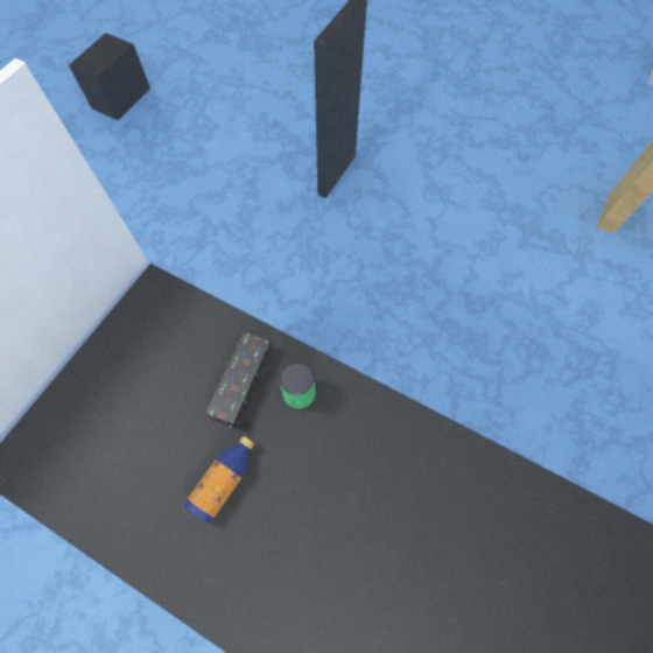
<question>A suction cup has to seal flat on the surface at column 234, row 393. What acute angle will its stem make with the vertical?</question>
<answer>about 0 degrees</answer>
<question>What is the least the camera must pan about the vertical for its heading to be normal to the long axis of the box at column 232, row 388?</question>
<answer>about 70 degrees</answer>
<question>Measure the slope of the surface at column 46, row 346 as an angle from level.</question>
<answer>about 90 degrees</answer>
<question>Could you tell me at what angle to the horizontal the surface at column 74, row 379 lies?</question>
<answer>about 0 degrees</answer>
